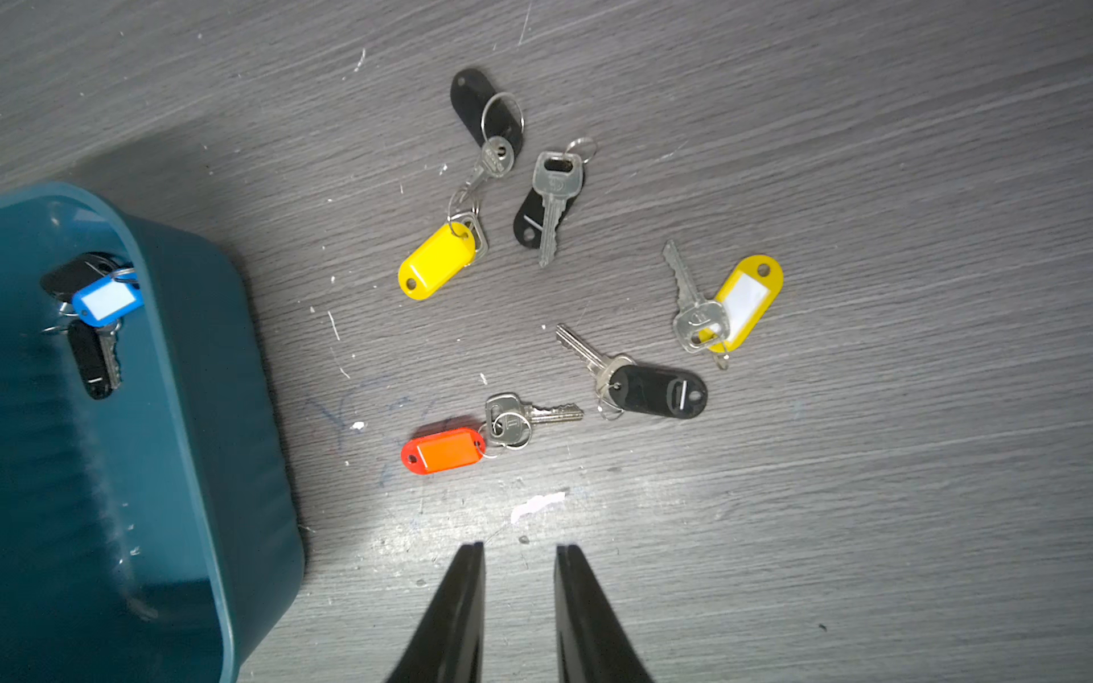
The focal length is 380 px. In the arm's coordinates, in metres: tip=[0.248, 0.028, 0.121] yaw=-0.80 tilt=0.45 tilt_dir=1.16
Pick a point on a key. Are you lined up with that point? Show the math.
Key: pixel (559, 167)
Spot straight below the gripper: (572, 431)
Offset right in the picture ≈ -0.008 m
Offset up in the picture ≈ 0.130 m
Picture right, in the arm's axes = (cos(yaw), sin(yaw)) = (cos(-0.80), sin(-0.80)) = (0.697, -0.717)
Picture up, in the arm's axes = (-sin(yaw), cos(yaw)) = (0.717, 0.697)
Move = offset right * picture right + offset up * picture up = -0.008 * (0.697, -0.717) + 0.130 * (0.717, 0.697) = (0.088, 0.096) m
Target = tip + move = (0.248, 0.028) + (0.088, 0.096) = (0.336, 0.124) m
Distance to move = sqrt(0.088^2 + 0.096^2) = 0.130 m
Lined up (within 0.02 m)? 0.130 >= 0.02, so no
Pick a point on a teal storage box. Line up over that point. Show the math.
Teal storage box: pixel (153, 560)
Spot straight below the gripper: (572, 431)
Offset right in the picture ≈ -0.273 m
Offset up in the picture ≈ -0.092 m
Picture right, in the arm's axes = (cos(yaw), sin(yaw)) = (cos(-0.80), sin(-0.80)) = (0.697, -0.717)
Picture up, in the arm's axes = (-sin(yaw), cos(yaw)) = (0.717, 0.697)
Move = offset right * picture right + offset up * picture up = -0.273 * (0.697, -0.717) + (-0.092) * (0.717, 0.697) = (-0.256, 0.132) m
Target = tip + move = (0.248, 0.028) + (-0.256, 0.132) = (-0.008, 0.160) m
Distance to move = sqrt((-0.256)^2 + 0.132^2) = 0.288 m
Lined up already (within 0.02 m)? 0.288 >= 0.02, so no
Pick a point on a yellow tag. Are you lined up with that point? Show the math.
Yellow tag: pixel (442, 257)
Spot straight below the gripper: (572, 431)
Offset right in the picture ≈ -0.069 m
Offset up in the picture ≈ 0.087 m
Picture right, in the arm's axes = (cos(yaw), sin(yaw)) = (cos(-0.80), sin(-0.80)) = (0.697, -0.717)
Picture up, in the arm's axes = (-sin(yaw), cos(yaw)) = (0.717, 0.697)
Move = offset right * picture right + offset up * picture up = -0.069 * (0.697, -0.717) + 0.087 * (0.717, 0.697) = (0.014, 0.110) m
Target = tip + move = (0.248, 0.028) + (0.014, 0.110) = (0.262, 0.138) m
Distance to move = sqrt(0.014^2 + 0.110^2) = 0.111 m
Lined up (within 0.02 m)? 0.111 >= 0.02, so no
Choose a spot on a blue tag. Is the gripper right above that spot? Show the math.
Blue tag: pixel (108, 297)
Spot straight below the gripper: (572, 431)
Offset right in the picture ≈ -0.273 m
Offset up in the picture ≈ 0.068 m
Picture right, in the arm's axes = (cos(yaw), sin(yaw)) = (cos(-0.80), sin(-0.80)) = (0.697, -0.717)
Picture up, in the arm's axes = (-sin(yaw), cos(yaw)) = (0.717, 0.697)
Move = offset right * picture right + offset up * picture up = -0.273 * (0.697, -0.717) + 0.068 * (0.717, 0.697) = (-0.142, 0.243) m
Target = tip + move = (0.248, 0.028) + (-0.142, 0.243) = (0.106, 0.271) m
Distance to move = sqrt((-0.142)^2 + 0.243^2) = 0.281 m
Lined up (within 0.02 m)? 0.281 >= 0.02, so no
